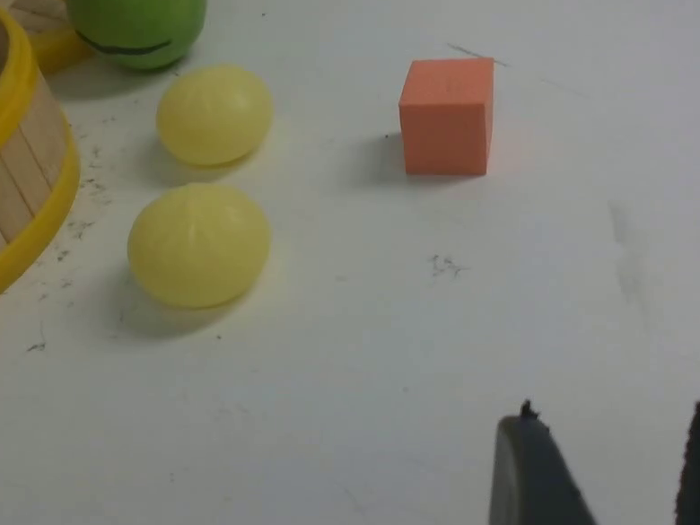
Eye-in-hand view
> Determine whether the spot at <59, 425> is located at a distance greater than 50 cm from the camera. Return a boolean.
false
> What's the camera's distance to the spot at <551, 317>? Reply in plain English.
Along the camera's viewing axis, the spot at <551, 317> is 0.285 m out.
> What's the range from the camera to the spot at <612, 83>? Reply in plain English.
Seen from the camera, the spot at <612, 83> lies at a depth of 0.379 m.
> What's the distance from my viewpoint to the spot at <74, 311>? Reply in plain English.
The range from the camera to the spot at <74, 311> is 0.321 m.
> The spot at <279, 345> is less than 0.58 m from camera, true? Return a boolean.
true
